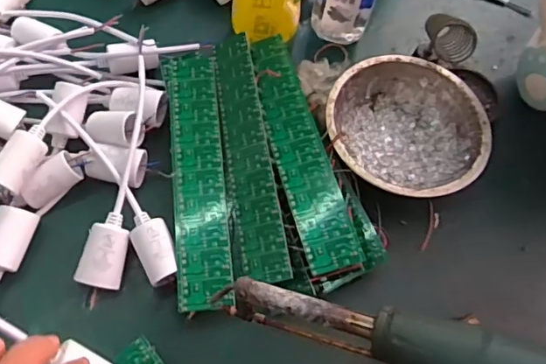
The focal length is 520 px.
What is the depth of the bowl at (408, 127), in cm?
43.5
